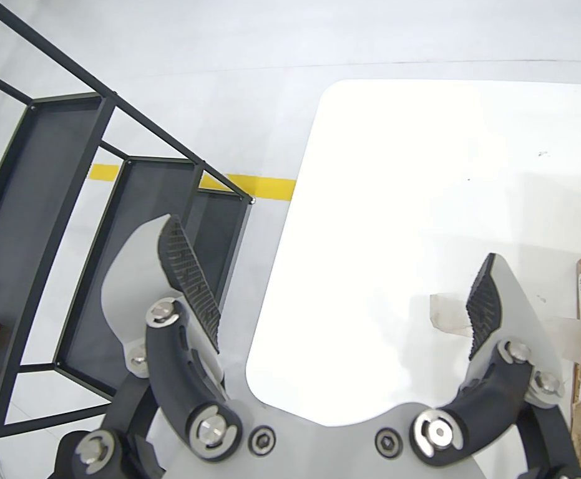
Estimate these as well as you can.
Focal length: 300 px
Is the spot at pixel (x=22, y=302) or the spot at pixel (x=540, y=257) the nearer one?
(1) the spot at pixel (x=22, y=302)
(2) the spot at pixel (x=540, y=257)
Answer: 2
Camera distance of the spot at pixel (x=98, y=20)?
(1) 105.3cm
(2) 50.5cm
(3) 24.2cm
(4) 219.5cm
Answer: 4
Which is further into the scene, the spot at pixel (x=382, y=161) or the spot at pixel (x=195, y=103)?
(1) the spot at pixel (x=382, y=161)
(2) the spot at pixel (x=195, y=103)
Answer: 2
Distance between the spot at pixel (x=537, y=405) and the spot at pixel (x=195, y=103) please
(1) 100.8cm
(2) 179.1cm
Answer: 2
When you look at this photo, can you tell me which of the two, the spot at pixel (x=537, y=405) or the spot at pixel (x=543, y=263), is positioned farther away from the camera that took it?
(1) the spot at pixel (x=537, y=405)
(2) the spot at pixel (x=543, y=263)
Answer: 2
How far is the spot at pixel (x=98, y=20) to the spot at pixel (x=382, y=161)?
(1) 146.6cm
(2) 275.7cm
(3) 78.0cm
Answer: 2
